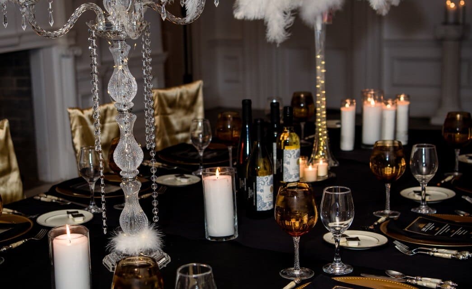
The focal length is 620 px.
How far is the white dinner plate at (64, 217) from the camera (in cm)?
158.0
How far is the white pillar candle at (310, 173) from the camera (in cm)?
188.7
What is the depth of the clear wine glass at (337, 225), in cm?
119.3
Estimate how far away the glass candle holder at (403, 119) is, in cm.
243.4
